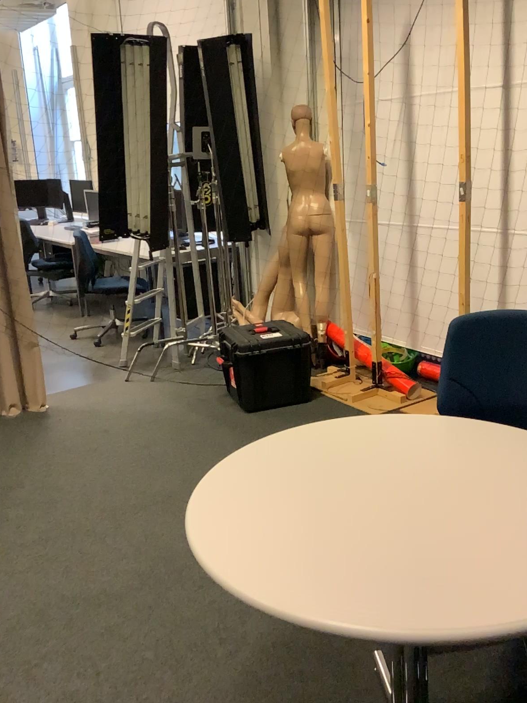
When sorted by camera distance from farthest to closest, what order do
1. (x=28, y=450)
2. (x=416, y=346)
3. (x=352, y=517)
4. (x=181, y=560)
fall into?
(x=416, y=346), (x=28, y=450), (x=181, y=560), (x=352, y=517)

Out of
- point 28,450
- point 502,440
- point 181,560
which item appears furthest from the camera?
point 28,450

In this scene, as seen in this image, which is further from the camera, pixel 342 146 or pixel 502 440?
pixel 342 146

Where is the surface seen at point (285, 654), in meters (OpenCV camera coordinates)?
(0.07, 0.91, 2.18)

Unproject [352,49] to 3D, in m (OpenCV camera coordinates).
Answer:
(0.50, -1.71, 3.94)

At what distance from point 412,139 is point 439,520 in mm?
3107

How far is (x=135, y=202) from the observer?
4.76 meters

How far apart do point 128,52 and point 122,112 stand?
0.37 meters

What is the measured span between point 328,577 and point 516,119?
9.82 ft

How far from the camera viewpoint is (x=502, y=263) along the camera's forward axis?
383 cm

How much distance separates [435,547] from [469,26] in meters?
3.17

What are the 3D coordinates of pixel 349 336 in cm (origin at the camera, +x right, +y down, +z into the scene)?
(55, -10, 458)

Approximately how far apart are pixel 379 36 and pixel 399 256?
52.1 inches

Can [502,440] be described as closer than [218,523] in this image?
No

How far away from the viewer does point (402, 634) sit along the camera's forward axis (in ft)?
3.79

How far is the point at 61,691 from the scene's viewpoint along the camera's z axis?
2112 mm

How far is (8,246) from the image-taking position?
13.7ft

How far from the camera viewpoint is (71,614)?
2437 millimetres

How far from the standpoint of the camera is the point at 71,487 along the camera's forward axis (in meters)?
3.34

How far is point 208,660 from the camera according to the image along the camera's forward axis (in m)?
2.18

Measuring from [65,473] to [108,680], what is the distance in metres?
1.49

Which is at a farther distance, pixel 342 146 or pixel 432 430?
pixel 342 146

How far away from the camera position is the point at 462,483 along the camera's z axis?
1.64 meters
